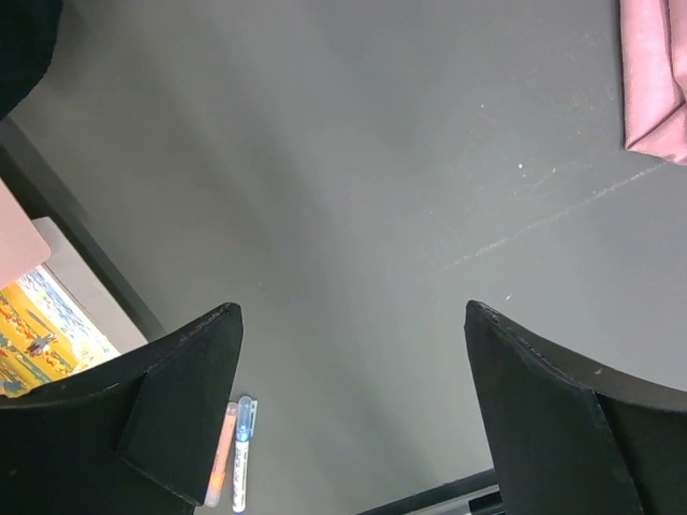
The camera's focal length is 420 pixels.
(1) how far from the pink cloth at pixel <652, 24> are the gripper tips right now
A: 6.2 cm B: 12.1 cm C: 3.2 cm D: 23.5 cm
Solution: D
